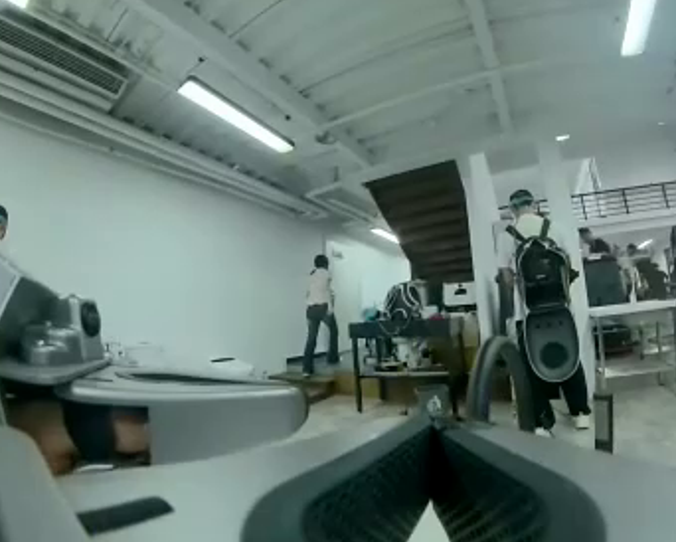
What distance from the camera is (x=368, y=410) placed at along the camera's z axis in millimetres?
2701

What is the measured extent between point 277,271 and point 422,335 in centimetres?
260.3

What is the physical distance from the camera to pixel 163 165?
3087 millimetres

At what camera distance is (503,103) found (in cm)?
212.0

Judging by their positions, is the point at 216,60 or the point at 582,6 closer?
the point at 582,6

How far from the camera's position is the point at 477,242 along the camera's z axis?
2861 millimetres

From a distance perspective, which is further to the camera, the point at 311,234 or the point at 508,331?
the point at 311,234

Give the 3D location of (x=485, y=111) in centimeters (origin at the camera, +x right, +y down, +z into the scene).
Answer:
(137.7, -161.6, 249.1)

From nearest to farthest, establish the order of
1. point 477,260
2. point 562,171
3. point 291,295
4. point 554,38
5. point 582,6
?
1. point 582,6
2. point 554,38
3. point 562,171
4. point 477,260
5. point 291,295

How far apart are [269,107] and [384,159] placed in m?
1.368

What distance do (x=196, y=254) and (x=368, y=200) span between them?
2480mm

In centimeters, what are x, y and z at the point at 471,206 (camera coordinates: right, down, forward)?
(142.4, -71.6, 297.5)

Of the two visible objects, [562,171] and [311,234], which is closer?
[562,171]

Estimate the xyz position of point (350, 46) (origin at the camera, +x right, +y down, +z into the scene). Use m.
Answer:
(0.001, -1.669, 1.959)

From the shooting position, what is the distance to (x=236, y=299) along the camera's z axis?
3.820 metres

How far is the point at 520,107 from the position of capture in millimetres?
2338

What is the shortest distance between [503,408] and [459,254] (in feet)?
8.393

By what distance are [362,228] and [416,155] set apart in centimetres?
236.7

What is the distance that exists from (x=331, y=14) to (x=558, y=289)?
2342 mm

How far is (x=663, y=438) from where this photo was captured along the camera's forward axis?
883 millimetres

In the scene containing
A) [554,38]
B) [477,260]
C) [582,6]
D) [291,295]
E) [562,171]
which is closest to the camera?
[582,6]

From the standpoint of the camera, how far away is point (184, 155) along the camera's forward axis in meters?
2.943

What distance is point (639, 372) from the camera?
4.859 feet
